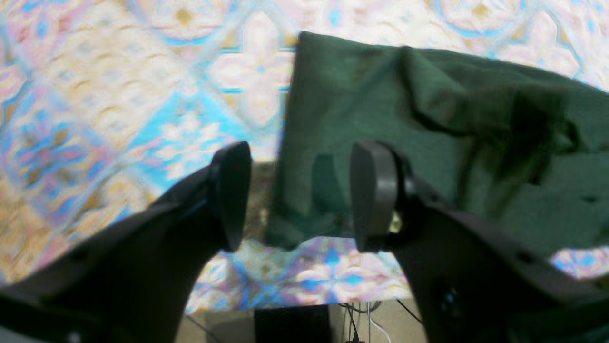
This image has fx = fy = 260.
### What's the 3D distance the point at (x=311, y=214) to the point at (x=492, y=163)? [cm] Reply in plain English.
From the point at (x=311, y=214) to the point at (x=492, y=163) it is 17 cm.

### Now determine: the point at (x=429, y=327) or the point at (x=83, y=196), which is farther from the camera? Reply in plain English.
Between the point at (x=429, y=327) and the point at (x=83, y=196), the greater distance from the camera belongs to the point at (x=83, y=196).

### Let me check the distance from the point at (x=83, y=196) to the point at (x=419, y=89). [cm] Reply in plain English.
A straight line from the point at (x=83, y=196) to the point at (x=419, y=89) would be 31 cm long.

